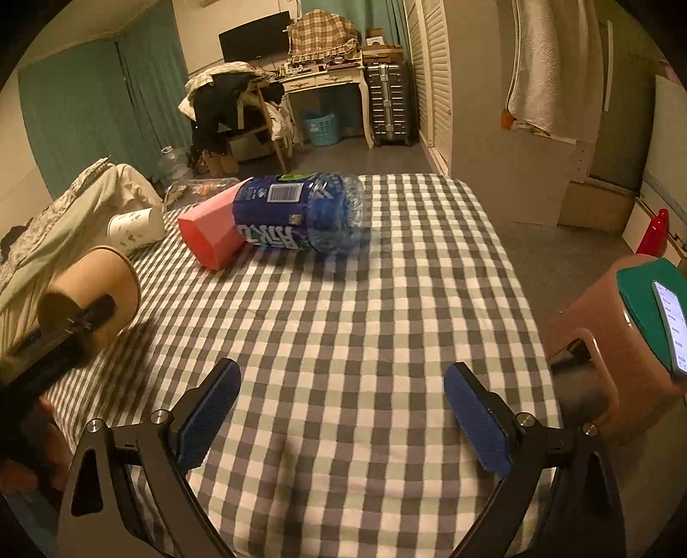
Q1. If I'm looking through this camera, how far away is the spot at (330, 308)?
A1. 190 millimetres

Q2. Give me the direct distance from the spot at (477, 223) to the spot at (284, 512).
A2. 277 millimetres

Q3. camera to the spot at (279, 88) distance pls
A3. 1384 millimetres

